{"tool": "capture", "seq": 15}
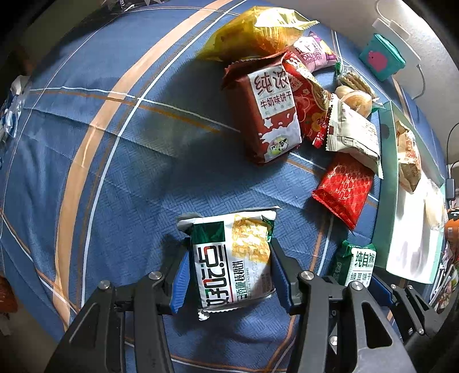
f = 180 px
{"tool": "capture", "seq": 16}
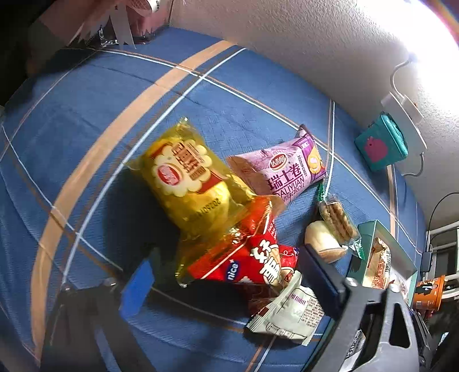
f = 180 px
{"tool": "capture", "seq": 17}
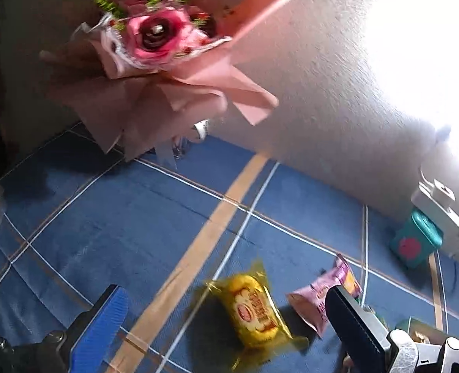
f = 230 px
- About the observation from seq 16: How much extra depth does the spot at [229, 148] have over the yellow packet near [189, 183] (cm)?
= 7.2
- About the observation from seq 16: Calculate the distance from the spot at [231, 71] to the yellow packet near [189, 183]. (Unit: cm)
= 20.6
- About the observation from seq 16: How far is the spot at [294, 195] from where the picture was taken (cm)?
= 14.4
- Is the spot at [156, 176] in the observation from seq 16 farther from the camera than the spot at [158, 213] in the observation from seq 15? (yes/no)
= no
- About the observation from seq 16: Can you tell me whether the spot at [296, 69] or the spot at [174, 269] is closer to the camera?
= spot at [174, 269]
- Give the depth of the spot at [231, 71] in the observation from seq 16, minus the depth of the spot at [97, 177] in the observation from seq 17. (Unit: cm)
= -12.5
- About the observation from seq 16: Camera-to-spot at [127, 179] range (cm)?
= 13.3
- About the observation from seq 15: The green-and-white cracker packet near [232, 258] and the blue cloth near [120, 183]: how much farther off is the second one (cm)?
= 2.2
